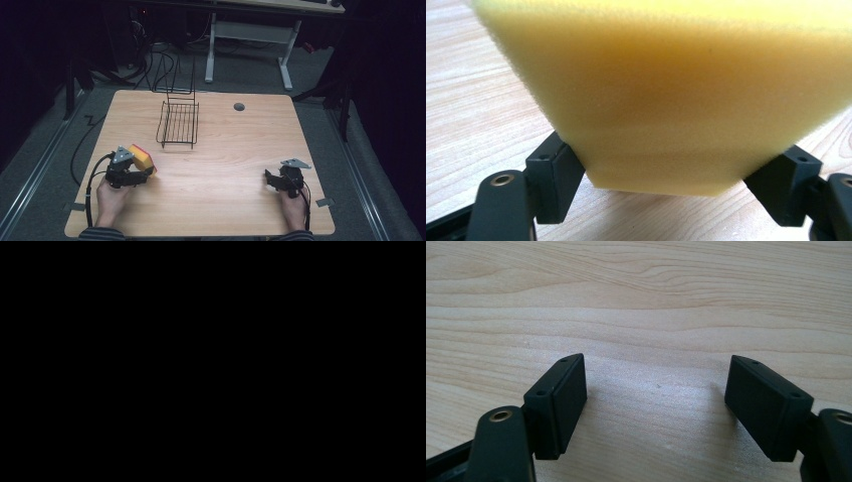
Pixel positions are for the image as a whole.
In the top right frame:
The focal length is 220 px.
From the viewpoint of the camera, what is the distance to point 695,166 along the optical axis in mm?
77

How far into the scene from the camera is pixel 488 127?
0.548ft

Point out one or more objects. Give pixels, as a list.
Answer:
- yellow sponge (677, 95)

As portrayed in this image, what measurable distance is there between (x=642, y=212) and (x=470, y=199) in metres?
0.111

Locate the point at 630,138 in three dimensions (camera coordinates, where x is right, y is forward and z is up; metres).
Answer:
(-0.002, 0.062, -0.005)

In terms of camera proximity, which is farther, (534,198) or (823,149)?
(823,149)

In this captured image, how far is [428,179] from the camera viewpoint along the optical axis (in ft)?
0.472

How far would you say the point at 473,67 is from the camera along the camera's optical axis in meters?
0.197

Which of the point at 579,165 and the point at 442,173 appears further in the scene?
the point at 442,173

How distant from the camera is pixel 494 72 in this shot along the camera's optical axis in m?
0.196

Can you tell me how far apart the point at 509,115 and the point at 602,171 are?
0.125 metres

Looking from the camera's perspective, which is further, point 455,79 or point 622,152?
point 455,79

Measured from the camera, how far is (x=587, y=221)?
13.8 centimetres

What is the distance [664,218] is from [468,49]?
0.766 ft

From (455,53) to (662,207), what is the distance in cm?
23.2

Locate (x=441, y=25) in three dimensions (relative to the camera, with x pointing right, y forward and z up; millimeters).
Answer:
(-203, 223, 98)

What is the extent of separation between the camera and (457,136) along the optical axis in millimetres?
161

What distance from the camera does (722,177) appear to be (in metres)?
0.086
